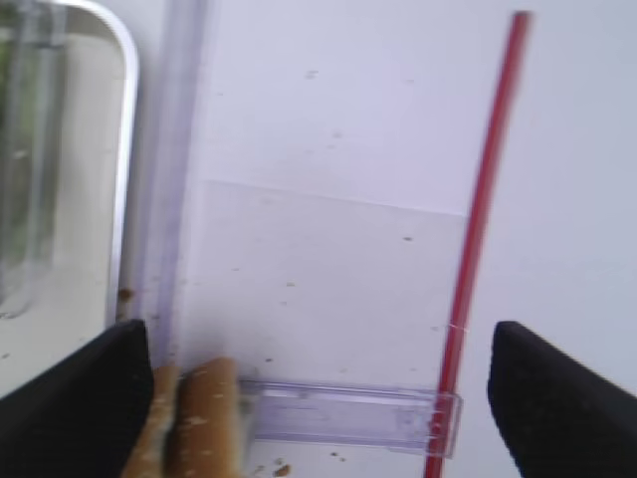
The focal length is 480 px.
### The point at <39, 142> is how far from the camera in cm? Digits only.
23.5

### is the point at <55, 429> nearer to camera compared to the point at <221, 167>
Yes.

### Along the viewing direction, how far away is the point at <168, 436> in cm? Digits only.
20.7

### Please report the distance between the lens and the point at <588, 400>. (Unit: cm) Digits only.
8.2

